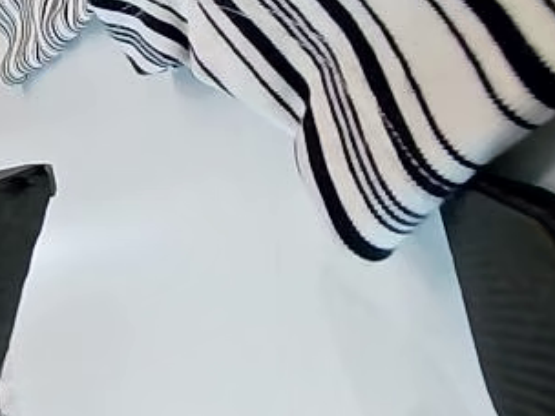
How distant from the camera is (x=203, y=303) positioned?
0.18 m

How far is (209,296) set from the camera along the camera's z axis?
180mm

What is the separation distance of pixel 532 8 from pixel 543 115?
0.01 meters

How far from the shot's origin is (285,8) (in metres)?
0.10

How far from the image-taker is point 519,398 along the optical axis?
0.07m

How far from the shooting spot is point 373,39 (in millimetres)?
87

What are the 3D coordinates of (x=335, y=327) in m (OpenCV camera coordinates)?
(0.013, 0.028, 0.133)

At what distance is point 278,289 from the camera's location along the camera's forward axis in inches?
5.87

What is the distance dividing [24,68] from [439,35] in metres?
0.28

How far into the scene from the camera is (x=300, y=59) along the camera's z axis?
10.0 cm

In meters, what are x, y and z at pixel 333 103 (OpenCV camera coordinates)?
(0.009, -0.018, 0.093)

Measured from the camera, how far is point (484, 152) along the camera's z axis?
3.07 inches

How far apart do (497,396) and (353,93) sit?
4.9cm

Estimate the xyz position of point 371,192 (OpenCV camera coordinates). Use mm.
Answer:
(15, -3, 90)

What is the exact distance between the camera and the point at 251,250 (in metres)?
0.16

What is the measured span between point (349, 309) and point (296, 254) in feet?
0.07
